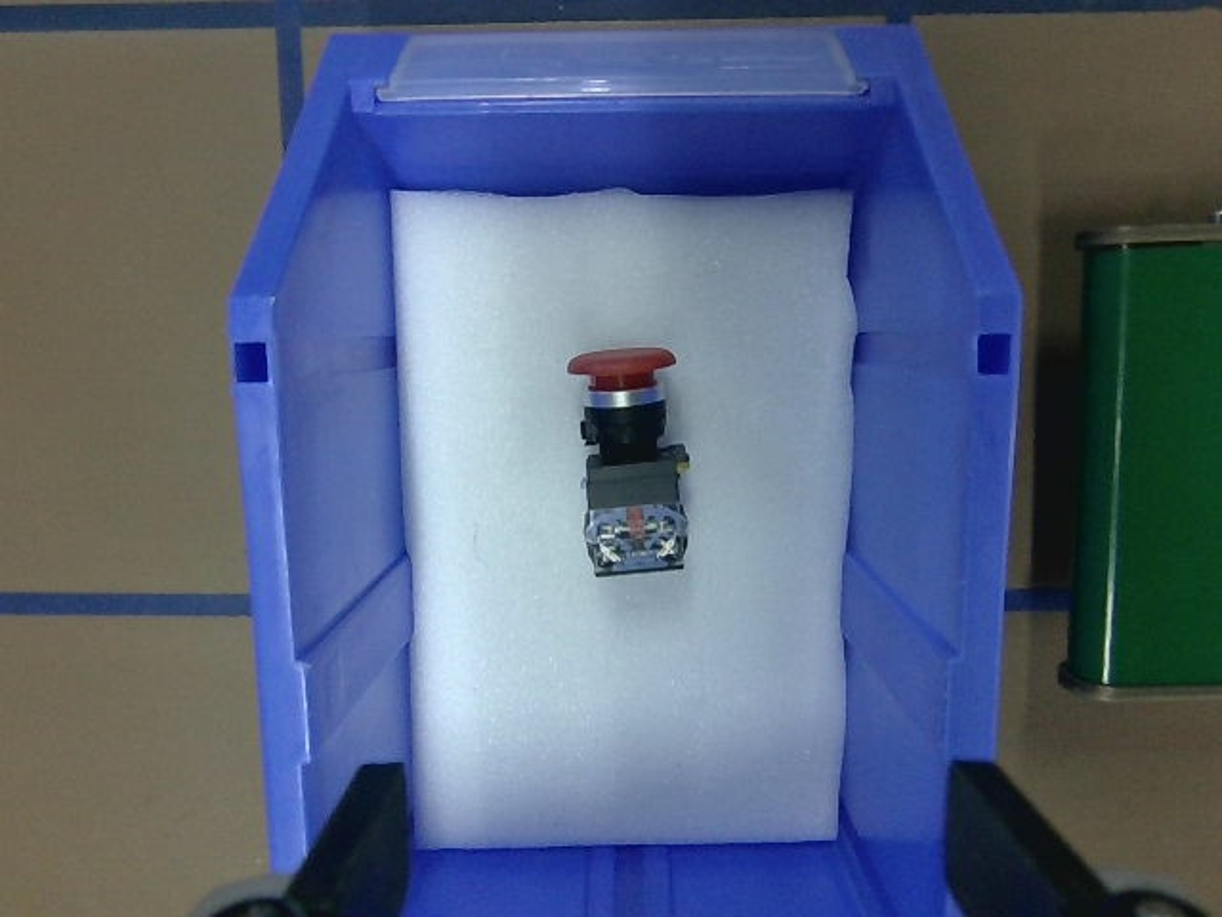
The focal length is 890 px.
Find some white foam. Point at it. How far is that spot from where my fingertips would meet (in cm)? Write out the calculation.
Where the fingertips would meet: pixel (684, 779), depth ≈ 16.0 cm
White foam: pixel (652, 707), depth ≈ 35.1 cm
Forward = object depth − fingertip depth = 35.1 − 16.0 = 19.1 cm
Right of the fingertips ≈ 0.2 cm
Down from the fingertips ≈ 4.0 cm
Distance = √(forward² + right² + down²) = √(19.1² + 0.2² + 4.0²) = 19.5 cm
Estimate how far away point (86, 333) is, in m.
0.363
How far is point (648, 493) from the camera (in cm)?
30.8
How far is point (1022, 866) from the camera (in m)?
0.118
